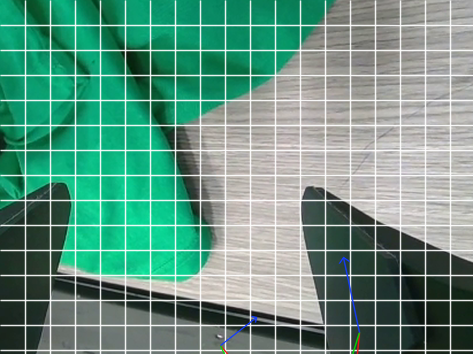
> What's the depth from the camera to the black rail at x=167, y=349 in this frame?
about 0.335 m
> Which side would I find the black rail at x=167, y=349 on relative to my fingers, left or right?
left
